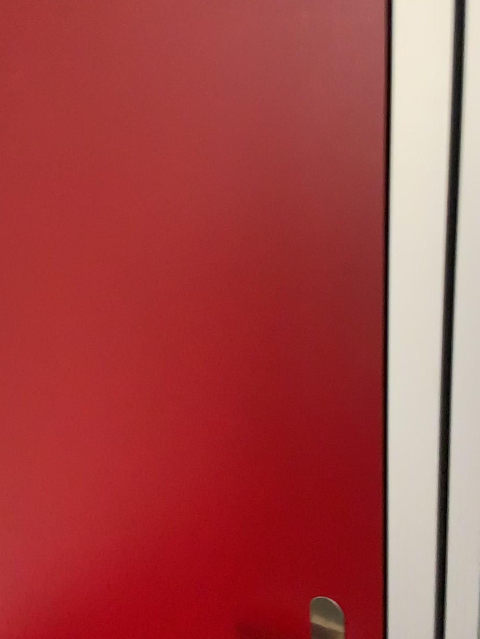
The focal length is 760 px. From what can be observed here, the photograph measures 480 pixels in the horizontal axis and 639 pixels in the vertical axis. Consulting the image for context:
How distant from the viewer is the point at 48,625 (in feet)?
3.60

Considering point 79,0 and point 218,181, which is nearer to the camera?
point 218,181

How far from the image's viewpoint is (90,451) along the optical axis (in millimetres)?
937

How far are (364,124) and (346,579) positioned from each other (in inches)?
17.5

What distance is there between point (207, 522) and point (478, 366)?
0.37m

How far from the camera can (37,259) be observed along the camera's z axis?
90cm

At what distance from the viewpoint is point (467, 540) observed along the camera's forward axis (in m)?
0.66

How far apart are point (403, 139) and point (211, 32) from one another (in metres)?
0.21

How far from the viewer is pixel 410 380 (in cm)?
66

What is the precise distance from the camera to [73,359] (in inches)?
35.8

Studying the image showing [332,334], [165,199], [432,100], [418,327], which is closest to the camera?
[432,100]

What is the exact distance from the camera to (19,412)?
1004 millimetres

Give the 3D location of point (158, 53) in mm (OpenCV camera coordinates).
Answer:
(-78, -254, 730)

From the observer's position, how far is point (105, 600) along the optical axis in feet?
3.30

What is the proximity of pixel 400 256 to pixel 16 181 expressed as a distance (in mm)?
482

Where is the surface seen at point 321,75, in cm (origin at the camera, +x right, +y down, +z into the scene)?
(7, -21, 64)

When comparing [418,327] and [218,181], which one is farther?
[218,181]

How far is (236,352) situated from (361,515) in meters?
0.20

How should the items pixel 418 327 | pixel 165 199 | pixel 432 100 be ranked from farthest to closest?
pixel 165 199
pixel 418 327
pixel 432 100

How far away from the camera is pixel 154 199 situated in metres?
0.78

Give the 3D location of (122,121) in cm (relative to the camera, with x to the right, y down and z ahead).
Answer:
(-12, -20, 77)

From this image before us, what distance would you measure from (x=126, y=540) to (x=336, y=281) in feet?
1.52
